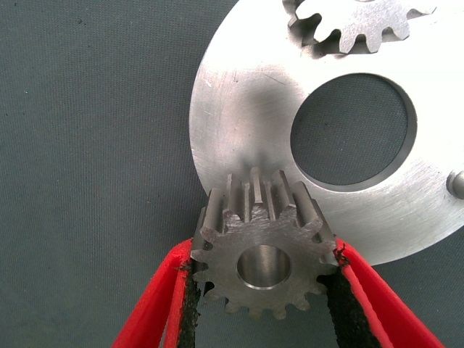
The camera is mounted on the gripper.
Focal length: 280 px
(1) The small silver toothed gear at column 257, row 244 less wide than 3 inches?
[a] No
[b] Yes
Solution: b
(2) Give me the range from the camera to the small silver toothed gear at column 257, row 244.
[a] 3.0 inches
[b] 5.1 inches
Solution: a
